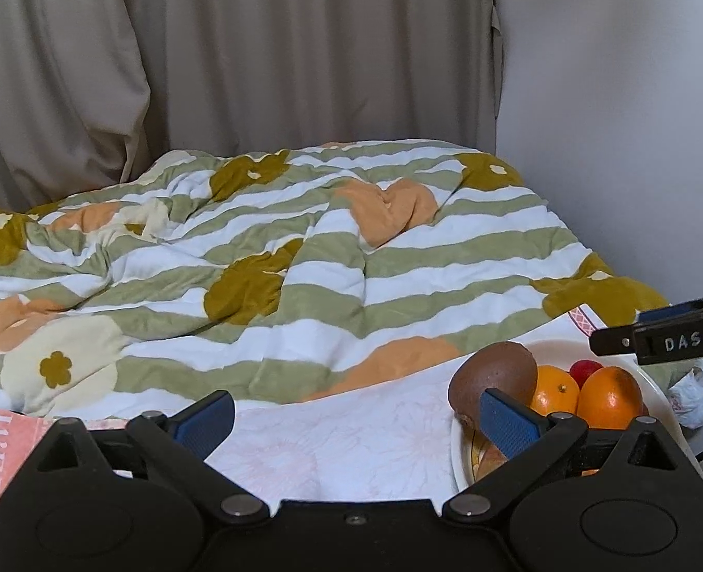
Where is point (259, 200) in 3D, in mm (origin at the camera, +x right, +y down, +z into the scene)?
(-222, -207, 902)

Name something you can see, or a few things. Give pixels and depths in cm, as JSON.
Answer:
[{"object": "striped floral quilt", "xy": [303, 266], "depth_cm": 65.3}, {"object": "white cloth", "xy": [355, 442], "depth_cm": 27.5}]

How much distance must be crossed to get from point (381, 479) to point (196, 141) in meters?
1.217

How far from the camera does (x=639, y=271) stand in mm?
738

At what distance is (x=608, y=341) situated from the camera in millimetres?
211

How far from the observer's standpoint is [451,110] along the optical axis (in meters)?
1.287

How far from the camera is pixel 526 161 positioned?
1098 millimetres

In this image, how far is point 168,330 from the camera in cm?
60.1

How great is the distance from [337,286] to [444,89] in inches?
39.03

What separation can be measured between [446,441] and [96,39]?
4.012 ft

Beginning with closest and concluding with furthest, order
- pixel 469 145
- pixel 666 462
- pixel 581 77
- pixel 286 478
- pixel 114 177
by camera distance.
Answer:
pixel 666 462
pixel 286 478
pixel 581 77
pixel 114 177
pixel 469 145

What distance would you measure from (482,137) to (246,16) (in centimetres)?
88.7

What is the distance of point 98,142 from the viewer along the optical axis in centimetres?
96.3

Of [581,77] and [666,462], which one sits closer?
[666,462]

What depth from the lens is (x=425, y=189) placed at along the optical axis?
2.803 ft

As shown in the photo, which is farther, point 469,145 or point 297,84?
point 469,145

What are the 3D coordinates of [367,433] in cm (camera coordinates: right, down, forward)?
(1.2, 11.2, 28.2)

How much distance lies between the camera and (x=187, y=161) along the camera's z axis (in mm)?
1048
